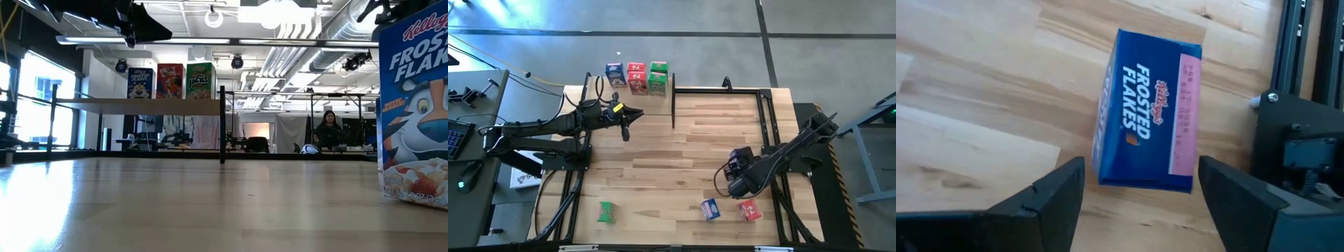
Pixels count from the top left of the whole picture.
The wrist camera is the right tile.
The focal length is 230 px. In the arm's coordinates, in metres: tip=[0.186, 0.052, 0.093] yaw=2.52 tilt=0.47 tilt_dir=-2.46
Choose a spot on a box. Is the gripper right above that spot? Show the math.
Box: pixel (1151, 108)
Spot straight below the gripper: (1146, 164)
Error right in the picture ~ 0.001 m
Error up in the picture ~ 0.025 m
Picture right, in the arm's axes = (cos(yaw), sin(yaw)) = (cos(2.52), sin(2.52)) = (-0.813, 0.582)
Picture up, in the arm's axes = (-sin(yaw), cos(yaw)) = (-0.582, -0.813)
Move = error right * picture right + error up * picture up = 0.001 * (-0.813, 0.582) + 0.025 * (-0.582, -0.813) = (-0.015, -0.020) m
Goal = tip + move = (0.186, 0.052) + (-0.015, -0.020) = (0.171, 0.032) m
Length of the move = sqrt((-0.015)**2 + (-0.020)**2) = 0.025 m
Lined up (within 0.02 m)? 0.025 >= 0.02, so no
